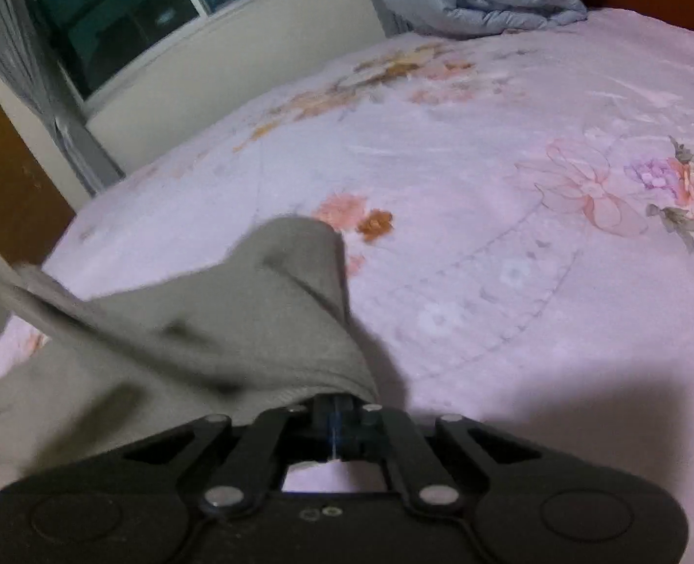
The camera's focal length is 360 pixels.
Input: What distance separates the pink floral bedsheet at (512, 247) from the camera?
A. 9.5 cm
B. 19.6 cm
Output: B. 19.6 cm
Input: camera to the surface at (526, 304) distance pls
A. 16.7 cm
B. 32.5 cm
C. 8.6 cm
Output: A. 16.7 cm
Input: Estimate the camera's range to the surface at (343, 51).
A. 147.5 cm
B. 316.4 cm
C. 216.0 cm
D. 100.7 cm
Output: A. 147.5 cm
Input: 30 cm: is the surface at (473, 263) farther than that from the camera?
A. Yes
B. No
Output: B. No
